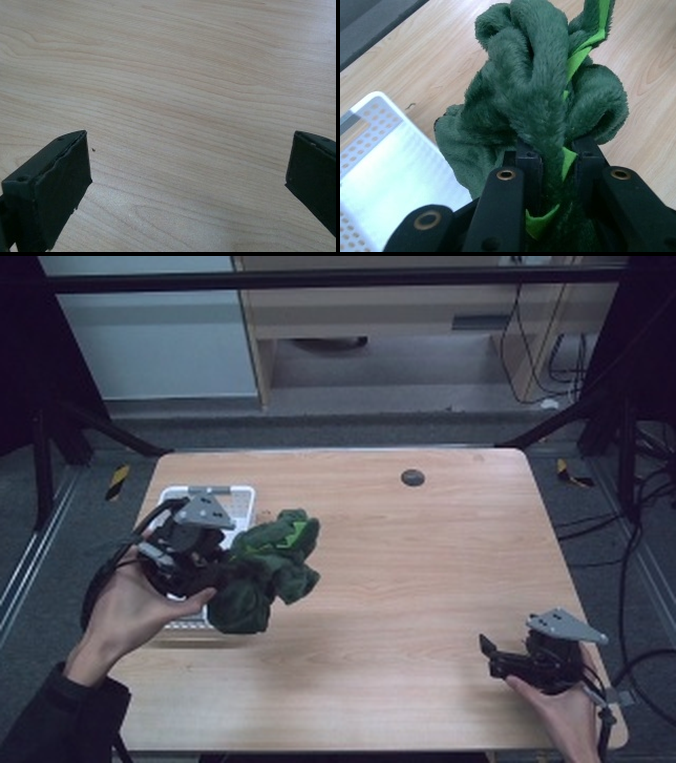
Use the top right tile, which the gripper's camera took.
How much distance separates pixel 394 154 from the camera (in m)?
0.38

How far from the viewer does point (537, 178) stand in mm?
82

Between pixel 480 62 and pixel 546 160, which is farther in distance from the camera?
pixel 480 62

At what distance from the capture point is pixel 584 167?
7.7 centimetres

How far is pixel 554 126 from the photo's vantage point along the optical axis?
0.265 ft

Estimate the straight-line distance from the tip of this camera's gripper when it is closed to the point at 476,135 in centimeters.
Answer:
3.7

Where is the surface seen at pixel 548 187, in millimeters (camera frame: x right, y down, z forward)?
(16, 24, 88)

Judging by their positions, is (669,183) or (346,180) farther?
(346,180)

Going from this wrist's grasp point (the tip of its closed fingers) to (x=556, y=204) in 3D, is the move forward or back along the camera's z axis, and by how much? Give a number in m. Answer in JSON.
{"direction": "back", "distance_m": 0.024}

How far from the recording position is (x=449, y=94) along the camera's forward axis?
0.41 m

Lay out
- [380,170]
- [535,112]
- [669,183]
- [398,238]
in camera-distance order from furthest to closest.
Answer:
[380,170] → [669,183] → [535,112] → [398,238]

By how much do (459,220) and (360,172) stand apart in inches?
14.90

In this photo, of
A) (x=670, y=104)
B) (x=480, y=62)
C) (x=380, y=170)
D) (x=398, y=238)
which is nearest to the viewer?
(x=398, y=238)

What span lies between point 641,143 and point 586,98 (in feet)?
0.95

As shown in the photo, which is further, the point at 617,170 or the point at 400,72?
the point at 400,72

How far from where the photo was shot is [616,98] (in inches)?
3.44

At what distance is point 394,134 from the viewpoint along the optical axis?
0.39m

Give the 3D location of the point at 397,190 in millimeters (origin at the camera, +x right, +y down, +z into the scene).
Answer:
(-165, 97, 355)

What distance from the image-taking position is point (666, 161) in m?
0.31

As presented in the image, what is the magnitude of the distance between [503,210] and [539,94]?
3.9 centimetres

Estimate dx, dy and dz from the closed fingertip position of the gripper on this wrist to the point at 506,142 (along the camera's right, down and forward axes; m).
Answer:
(-0.020, 0.001, 0.007)

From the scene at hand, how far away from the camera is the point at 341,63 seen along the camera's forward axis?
1218 millimetres

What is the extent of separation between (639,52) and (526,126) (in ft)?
1.28

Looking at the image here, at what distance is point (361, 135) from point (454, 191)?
16.1cm

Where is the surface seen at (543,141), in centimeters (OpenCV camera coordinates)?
(1.3, 0.6, 8.3)

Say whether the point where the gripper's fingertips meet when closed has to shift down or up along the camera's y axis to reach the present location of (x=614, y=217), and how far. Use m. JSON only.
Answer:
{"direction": "down", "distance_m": 0.018}

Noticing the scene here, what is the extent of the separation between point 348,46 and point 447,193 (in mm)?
1281
